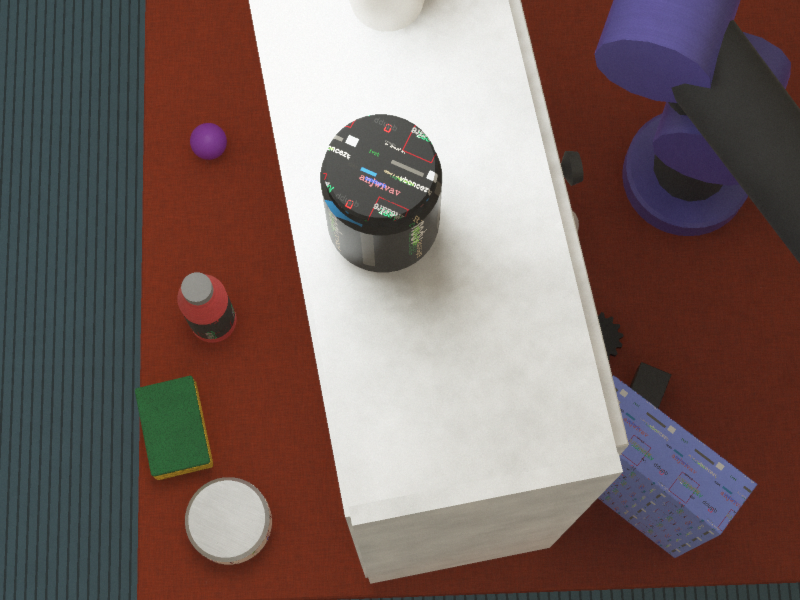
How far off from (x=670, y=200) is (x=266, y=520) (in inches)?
21.30

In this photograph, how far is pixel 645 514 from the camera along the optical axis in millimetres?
1363

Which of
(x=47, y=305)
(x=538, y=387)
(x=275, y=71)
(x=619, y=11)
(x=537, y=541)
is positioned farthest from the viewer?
(x=47, y=305)

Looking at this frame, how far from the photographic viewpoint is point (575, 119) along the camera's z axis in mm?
1567

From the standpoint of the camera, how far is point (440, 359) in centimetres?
97.7

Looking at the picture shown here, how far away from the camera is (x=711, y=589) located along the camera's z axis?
230.3 centimetres

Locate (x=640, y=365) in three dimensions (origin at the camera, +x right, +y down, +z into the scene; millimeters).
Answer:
(249, 68, 1459)

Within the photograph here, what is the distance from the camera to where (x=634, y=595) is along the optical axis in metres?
2.301

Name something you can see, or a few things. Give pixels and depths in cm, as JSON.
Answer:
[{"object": "box", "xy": [671, 480], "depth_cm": 123.9}, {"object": "can", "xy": [228, 520], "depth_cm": 141.3}]

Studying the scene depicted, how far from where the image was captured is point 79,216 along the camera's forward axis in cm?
248.1

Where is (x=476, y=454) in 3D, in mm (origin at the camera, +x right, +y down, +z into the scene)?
(52, 105, 959)

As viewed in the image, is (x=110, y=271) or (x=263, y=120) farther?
(x=110, y=271)

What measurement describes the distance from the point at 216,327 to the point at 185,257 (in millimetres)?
115

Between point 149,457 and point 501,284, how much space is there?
57.7cm

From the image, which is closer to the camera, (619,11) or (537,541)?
(619,11)

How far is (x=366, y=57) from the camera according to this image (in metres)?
1.038

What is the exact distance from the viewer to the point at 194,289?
1384 millimetres

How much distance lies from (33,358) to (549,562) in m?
1.260
